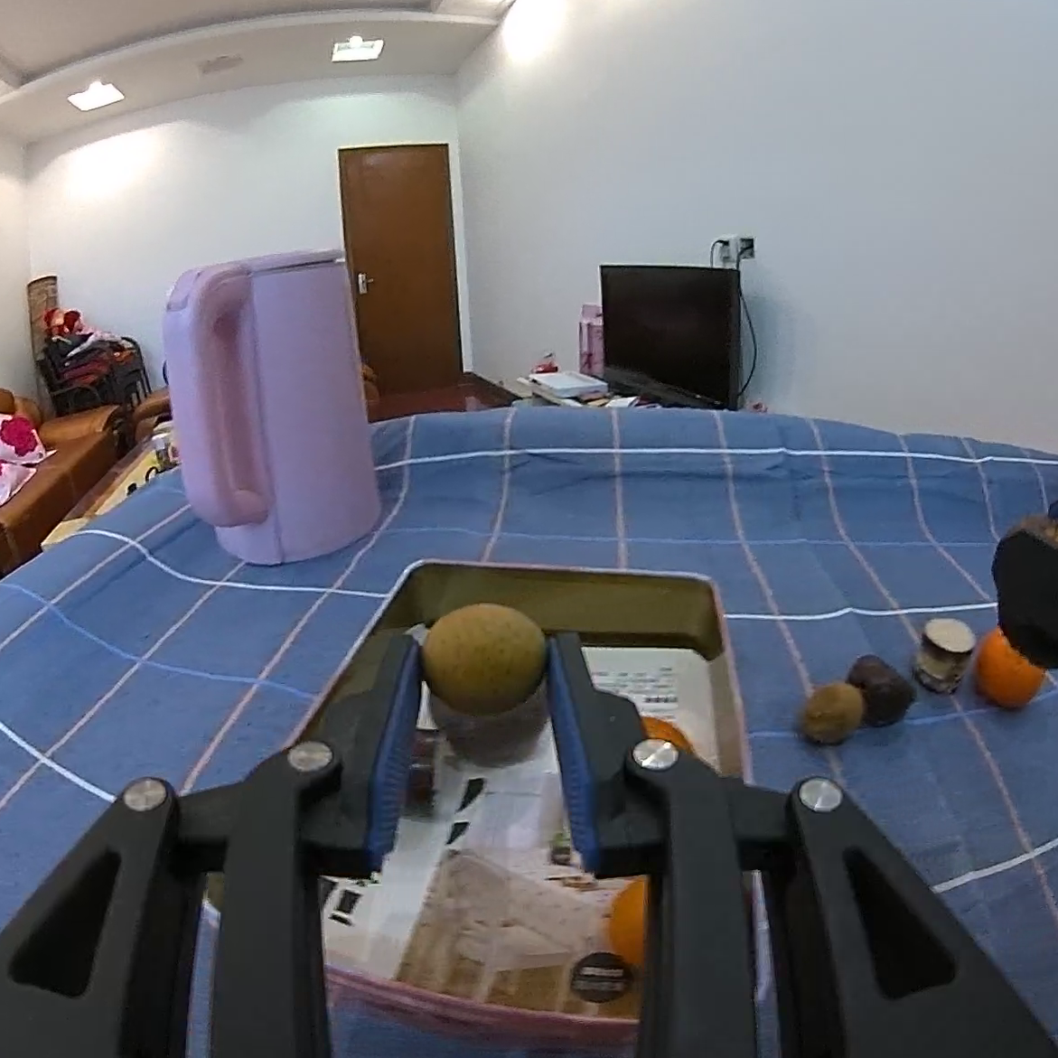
Which has the larger depth value, the greenish-brown round fruit seen at (x=485, y=653) or the pink kettle seen at (x=264, y=368)?
A) the greenish-brown round fruit
B) the pink kettle
B

Quick check: width of the greenish-brown round fruit seen at (x=485, y=653)?
A) 36 mm
B) 25 mm
B

Please estimate how far the greenish-brown round fruit seen at (x=485, y=653) lies from the orange seen at (x=631, y=906).
A) 61 mm
B) 135 mm
C) 91 mm
C

